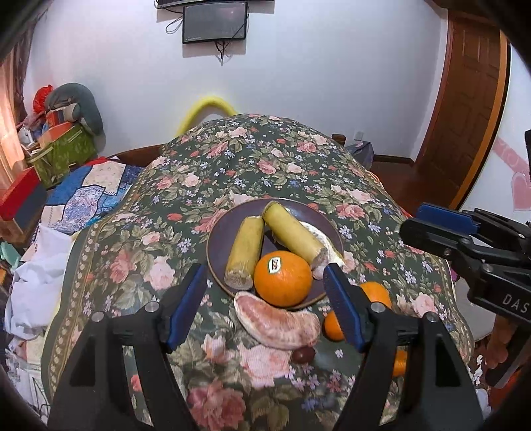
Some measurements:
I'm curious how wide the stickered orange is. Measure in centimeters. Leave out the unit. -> 6.6
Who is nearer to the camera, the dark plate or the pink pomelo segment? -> pink pomelo segment
